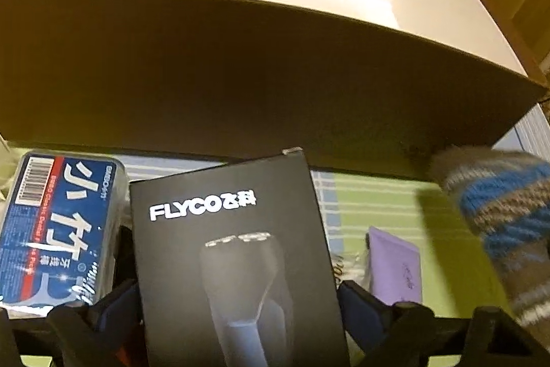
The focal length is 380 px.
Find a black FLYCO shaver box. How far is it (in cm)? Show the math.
Pixel: (239, 296)
Edge pixels: (141, 299), (330, 263)
Span in pixels = sqrt((330 - 141)^2 + (299 - 263)^2) = 192 px
Actual span ≈ 7.5 cm
Depth = focal length * actual span / span in pixels = 380 * 7.5 / 192 = 14.8 cm
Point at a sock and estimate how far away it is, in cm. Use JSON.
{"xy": [512, 199], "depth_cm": 16.2}
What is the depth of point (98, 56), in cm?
16.2
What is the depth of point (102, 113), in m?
0.20
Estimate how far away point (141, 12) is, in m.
0.14
